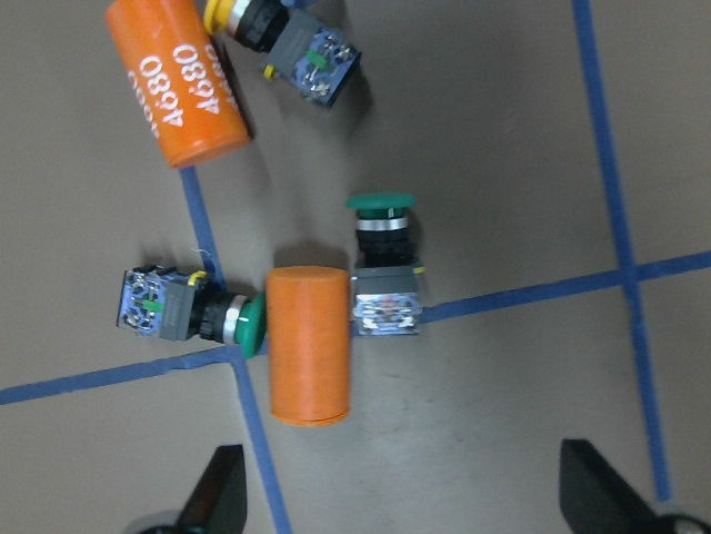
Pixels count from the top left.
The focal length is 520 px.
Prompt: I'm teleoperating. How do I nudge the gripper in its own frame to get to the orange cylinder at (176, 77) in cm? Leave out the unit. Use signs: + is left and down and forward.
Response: 9.6, -13.5, 8.8

